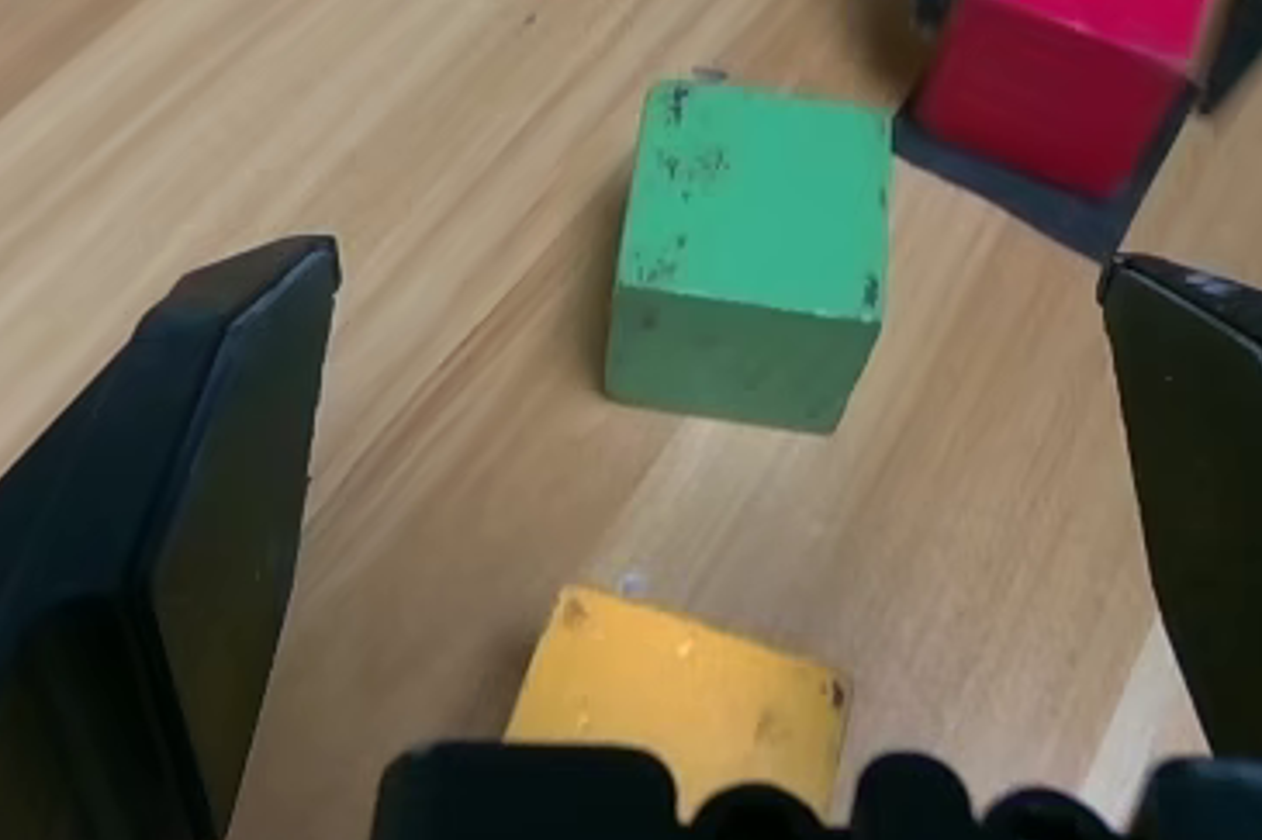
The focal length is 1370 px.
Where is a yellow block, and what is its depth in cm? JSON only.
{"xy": [738, 710], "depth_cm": 16.2}
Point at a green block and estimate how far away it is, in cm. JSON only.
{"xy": [752, 257], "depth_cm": 19.8}
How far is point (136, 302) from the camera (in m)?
0.232
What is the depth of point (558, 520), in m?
0.214
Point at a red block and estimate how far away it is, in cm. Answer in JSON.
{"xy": [1073, 19], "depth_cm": 22.7}
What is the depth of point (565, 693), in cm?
16.2
